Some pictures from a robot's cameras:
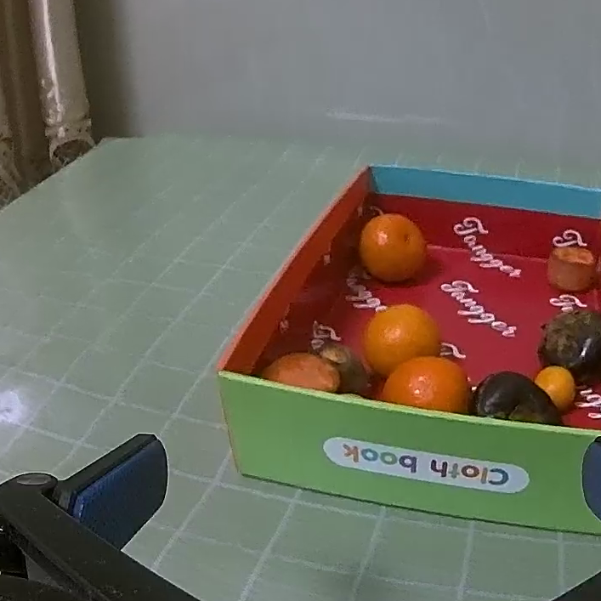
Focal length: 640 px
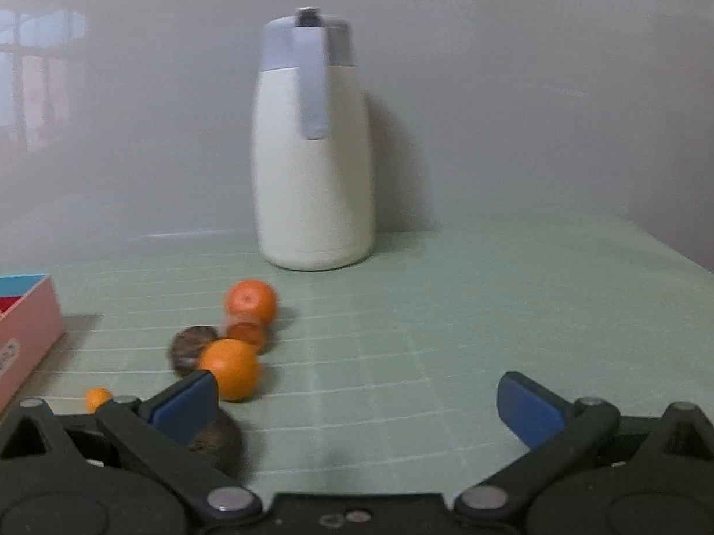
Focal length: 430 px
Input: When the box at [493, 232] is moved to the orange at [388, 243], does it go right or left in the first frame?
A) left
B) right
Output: A
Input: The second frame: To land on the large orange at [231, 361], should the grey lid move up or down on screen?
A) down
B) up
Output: A
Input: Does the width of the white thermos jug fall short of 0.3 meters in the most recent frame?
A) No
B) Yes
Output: B
